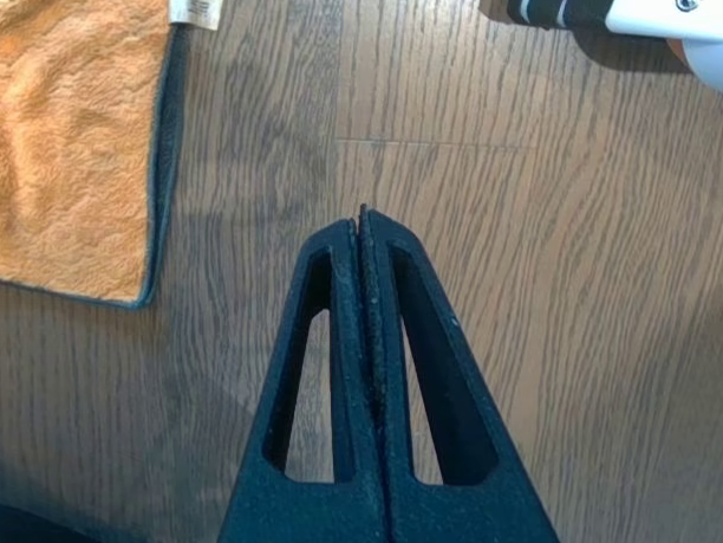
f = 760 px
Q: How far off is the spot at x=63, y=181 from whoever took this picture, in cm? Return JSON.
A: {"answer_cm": 45.9}
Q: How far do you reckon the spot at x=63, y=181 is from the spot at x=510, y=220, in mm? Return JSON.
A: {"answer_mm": 283}
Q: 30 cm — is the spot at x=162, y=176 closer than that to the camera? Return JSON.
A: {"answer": false}
